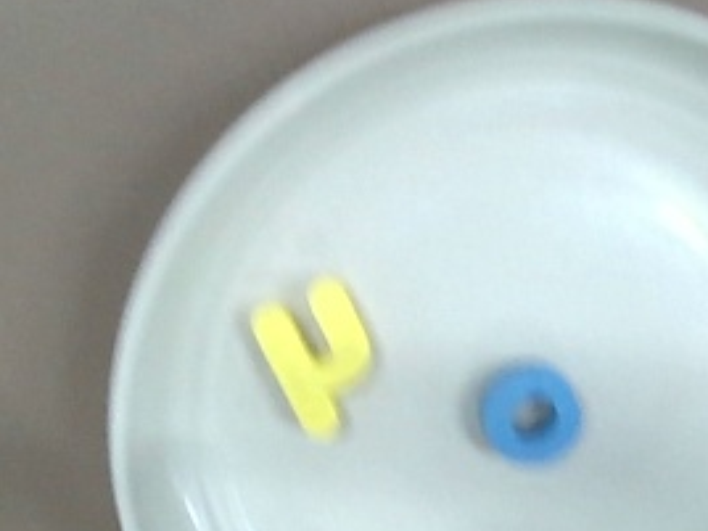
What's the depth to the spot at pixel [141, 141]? 24.7 centimetres
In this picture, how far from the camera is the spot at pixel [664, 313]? 24.4 centimetres
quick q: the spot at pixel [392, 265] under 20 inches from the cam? yes
